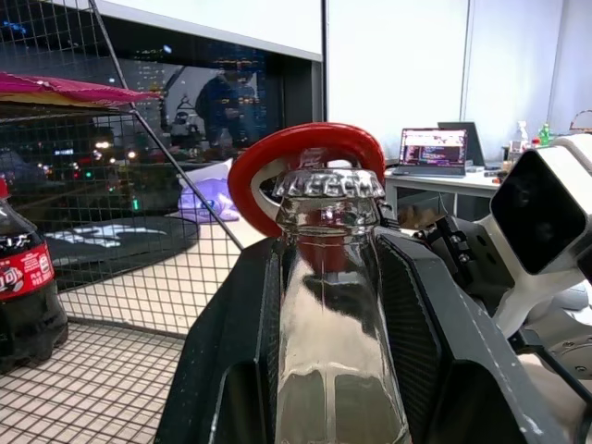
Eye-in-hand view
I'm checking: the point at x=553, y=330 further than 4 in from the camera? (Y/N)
Y
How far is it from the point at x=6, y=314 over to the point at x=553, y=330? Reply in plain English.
Approximately 14.9 in.
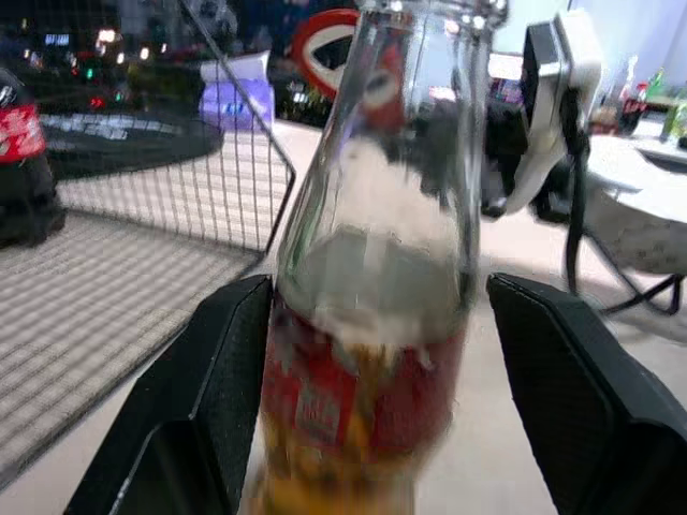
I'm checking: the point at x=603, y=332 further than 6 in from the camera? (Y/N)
N
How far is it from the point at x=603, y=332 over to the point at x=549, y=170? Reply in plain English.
Approximately 7.5 in.
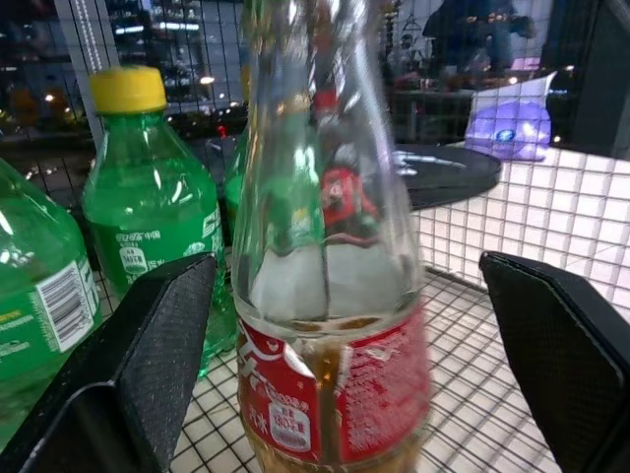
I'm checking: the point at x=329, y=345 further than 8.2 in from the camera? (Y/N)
N
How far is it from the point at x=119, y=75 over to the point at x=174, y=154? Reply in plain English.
Approximately 1.5 in.
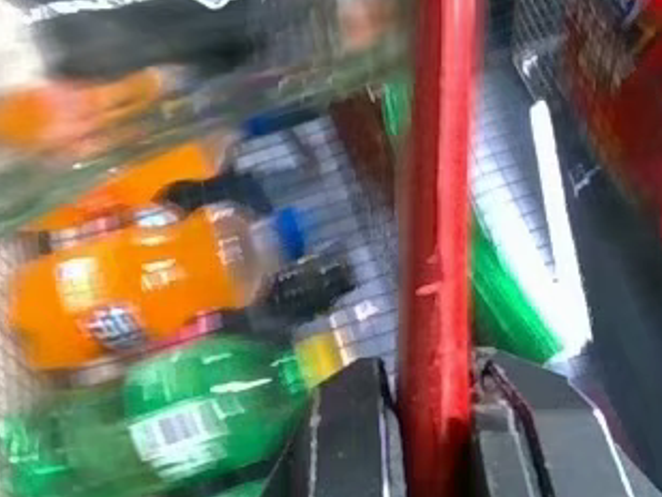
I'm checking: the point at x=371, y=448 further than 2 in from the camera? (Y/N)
Y
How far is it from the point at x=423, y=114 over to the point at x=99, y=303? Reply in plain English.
Approximately 14.4 in.
